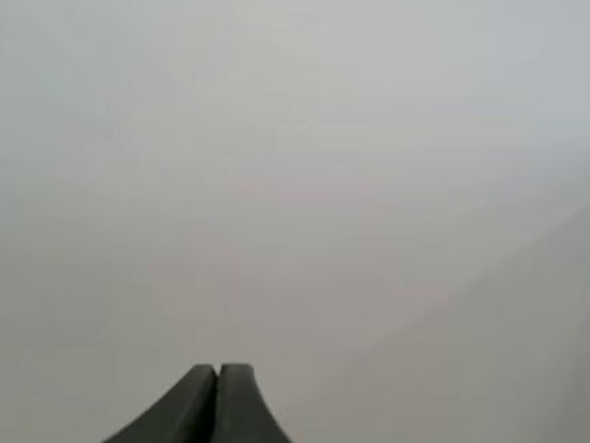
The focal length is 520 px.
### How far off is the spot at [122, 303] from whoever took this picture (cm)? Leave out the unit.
45.8

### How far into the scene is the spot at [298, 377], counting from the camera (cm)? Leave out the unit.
48.7

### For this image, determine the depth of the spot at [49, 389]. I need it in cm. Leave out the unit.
46.2

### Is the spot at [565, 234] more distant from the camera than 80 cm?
No.

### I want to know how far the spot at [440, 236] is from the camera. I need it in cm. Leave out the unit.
48.1

